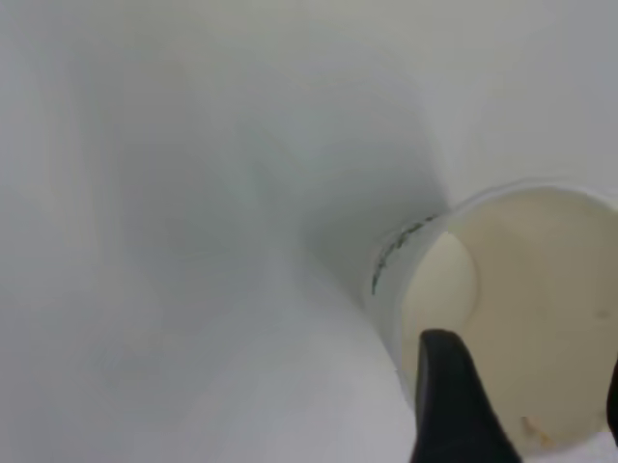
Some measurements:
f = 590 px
1. Work out how far point (113,233) is from the camera's viewpoint.
11.3 inches or so.
2. Work out how far point (471,37) is from the camera's viewpoint.
12.1 inches or so.
3. Work out how far point (246,400) is from the camera's viewpoint.
11.8 inches or so.
4. Work out how far point (12,240) is from the camera's viewpoint.
11.0 inches or so.
5. Work out how far point (18,340) is from the camera's viewpoint.
11.1 inches or so.
6. Work out how far point (316,36) is from the camera's viewpoint.
11.7 inches or so.
7. Tell me the distance between point (329,254) and point (18,340).
Around 6.1 inches.
